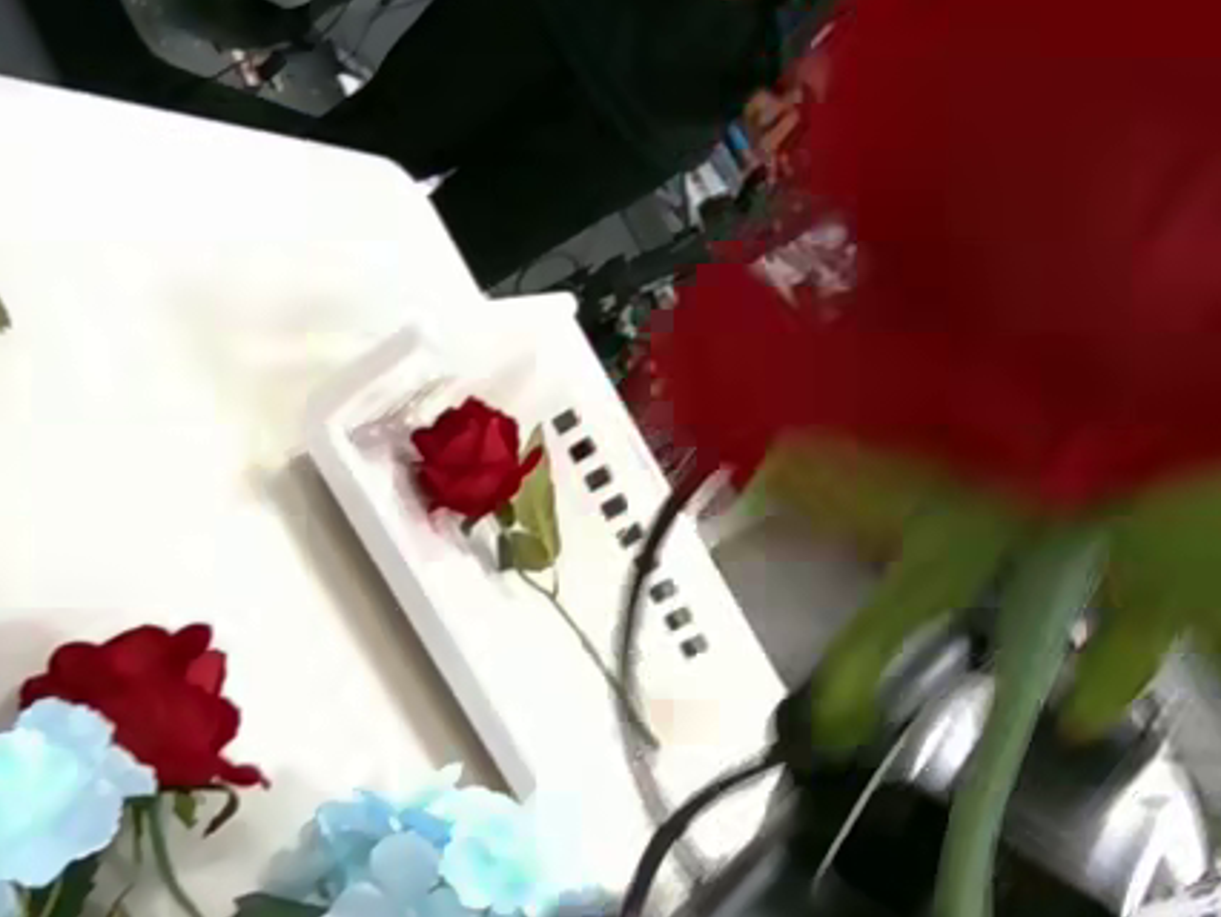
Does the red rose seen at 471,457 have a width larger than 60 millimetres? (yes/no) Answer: Yes
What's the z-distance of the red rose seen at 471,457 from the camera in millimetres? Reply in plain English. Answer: Approximately 724 millimetres.
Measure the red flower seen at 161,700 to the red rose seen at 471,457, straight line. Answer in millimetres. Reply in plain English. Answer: It's about 350 millimetres.
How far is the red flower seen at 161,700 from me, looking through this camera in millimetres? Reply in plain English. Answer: The depth is 415 millimetres.
